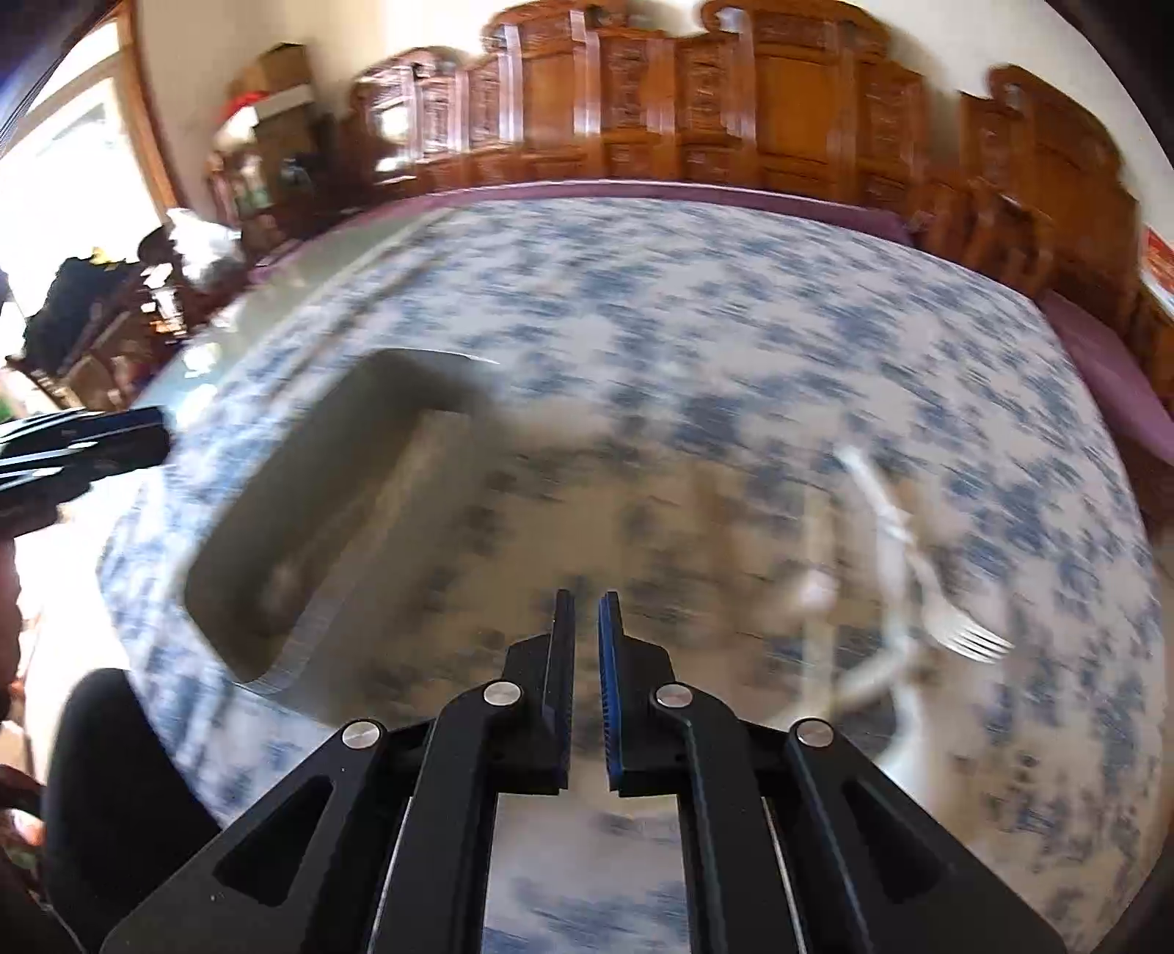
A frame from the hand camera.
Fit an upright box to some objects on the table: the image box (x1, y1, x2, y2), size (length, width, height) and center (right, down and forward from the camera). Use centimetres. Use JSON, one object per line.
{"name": "gray plastic tray", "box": [183, 349, 502, 724], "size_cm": [22.0, 13.5, 5.3], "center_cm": [-13.5, 1.9, 22.1]}

